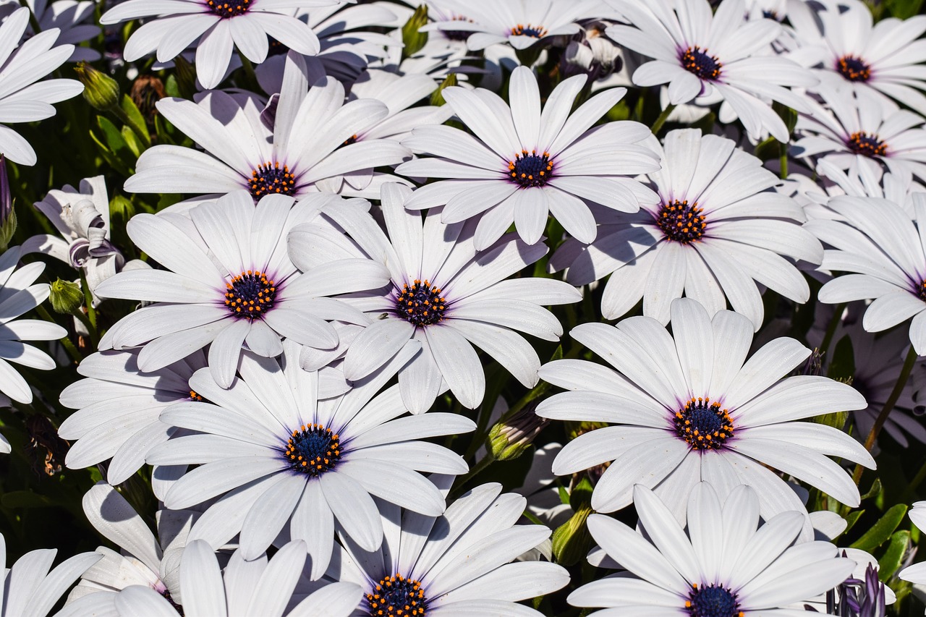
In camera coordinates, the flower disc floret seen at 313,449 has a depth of 267 millimeters.
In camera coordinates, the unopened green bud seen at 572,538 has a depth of 277 millimeters.
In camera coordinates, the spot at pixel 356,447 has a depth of 270 millimeters.
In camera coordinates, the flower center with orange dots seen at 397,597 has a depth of 260 millimeters.
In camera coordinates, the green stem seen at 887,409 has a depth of 312 millimeters.
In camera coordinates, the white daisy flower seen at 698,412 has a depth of 281 millimeters.
